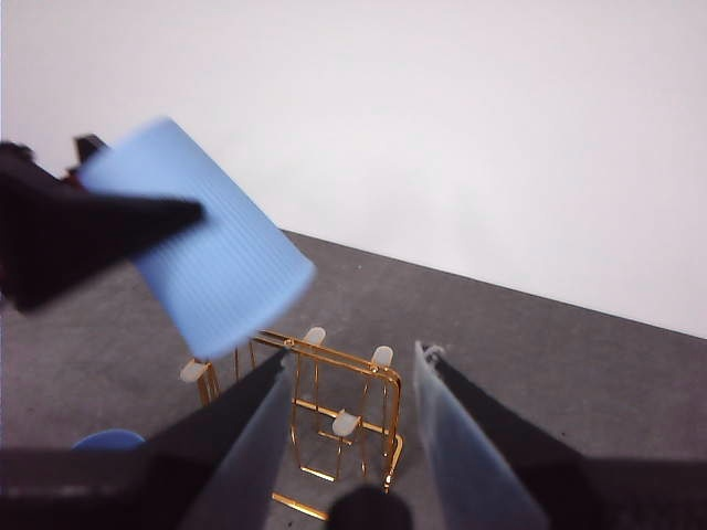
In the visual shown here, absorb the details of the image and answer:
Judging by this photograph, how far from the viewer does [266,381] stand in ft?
0.345

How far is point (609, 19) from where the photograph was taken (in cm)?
62.0

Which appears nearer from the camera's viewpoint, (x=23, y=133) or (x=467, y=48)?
(x=467, y=48)

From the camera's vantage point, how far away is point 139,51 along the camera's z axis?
88.7 centimetres

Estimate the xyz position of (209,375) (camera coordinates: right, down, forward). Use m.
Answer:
(-0.155, 0.115, 0.507)

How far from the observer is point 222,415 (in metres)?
0.090

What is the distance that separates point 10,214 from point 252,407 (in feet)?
0.578

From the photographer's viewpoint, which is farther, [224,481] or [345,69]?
[345,69]

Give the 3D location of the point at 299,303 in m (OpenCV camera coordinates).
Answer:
(-0.100, 0.064, 0.799)

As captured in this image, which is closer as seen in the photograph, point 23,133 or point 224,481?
point 224,481

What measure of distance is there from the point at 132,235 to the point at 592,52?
634 millimetres

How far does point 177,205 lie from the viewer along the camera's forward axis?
229 millimetres

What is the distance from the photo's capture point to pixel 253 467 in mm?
92

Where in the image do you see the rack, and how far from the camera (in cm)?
(331, 354), 48.0 cm

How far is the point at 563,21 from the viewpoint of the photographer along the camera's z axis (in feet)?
2.100

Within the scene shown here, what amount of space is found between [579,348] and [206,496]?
2.516ft

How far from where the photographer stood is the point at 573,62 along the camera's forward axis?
0.658 meters

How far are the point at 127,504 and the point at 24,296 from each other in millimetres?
216
